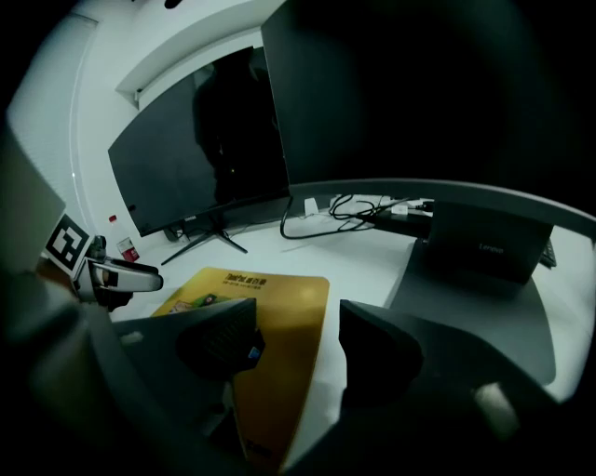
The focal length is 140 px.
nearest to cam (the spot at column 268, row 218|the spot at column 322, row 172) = the spot at column 322, row 172
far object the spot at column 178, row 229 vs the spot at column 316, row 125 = the spot at column 178, row 229
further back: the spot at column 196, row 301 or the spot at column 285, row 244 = the spot at column 285, row 244
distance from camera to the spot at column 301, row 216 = 0.451 metres
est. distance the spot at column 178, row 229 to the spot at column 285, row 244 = 0.416 metres
